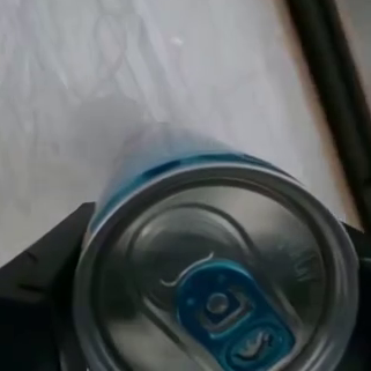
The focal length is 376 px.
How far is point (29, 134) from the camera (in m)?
0.220
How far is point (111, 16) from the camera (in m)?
0.219
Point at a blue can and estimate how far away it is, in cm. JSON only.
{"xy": [217, 267], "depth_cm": 7.5}
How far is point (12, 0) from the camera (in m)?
0.210
